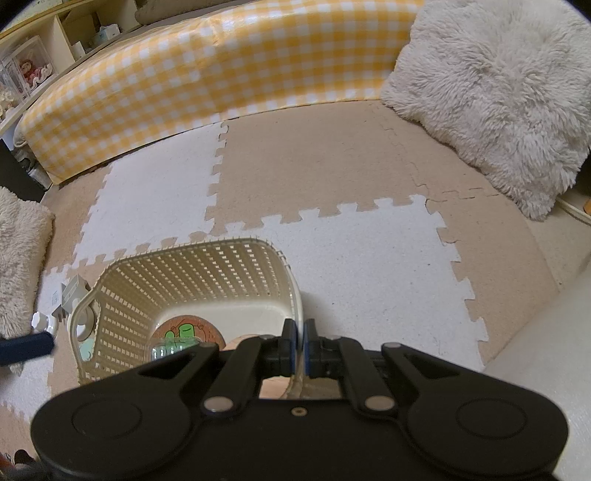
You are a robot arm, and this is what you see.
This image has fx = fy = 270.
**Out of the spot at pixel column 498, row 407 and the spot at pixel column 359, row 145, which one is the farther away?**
The spot at pixel column 359, row 145.

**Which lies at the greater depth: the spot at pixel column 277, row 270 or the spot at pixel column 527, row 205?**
The spot at pixel column 527, row 205.

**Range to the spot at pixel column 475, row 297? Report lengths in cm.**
24.9 centimeters.

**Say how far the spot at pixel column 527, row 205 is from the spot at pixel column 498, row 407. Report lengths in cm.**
38.1 centimeters.

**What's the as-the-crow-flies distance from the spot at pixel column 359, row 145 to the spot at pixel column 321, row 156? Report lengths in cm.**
6.4 centimeters.

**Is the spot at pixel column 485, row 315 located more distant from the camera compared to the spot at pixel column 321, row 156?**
No.

